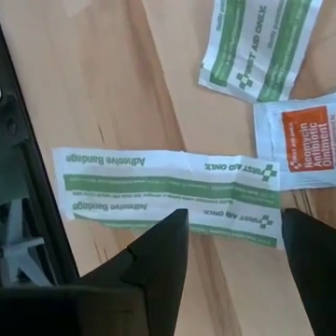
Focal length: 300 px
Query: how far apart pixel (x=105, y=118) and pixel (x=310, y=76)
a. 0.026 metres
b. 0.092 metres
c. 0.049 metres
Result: b.
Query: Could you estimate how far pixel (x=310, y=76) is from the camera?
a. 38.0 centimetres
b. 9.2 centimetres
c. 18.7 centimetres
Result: b.
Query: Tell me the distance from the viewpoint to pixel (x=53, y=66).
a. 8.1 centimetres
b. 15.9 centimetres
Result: b.
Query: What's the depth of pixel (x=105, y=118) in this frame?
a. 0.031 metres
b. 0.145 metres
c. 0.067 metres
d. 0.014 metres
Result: b.
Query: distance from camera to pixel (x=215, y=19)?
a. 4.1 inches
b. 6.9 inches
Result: a.
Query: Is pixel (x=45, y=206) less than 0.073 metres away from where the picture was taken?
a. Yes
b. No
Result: b.
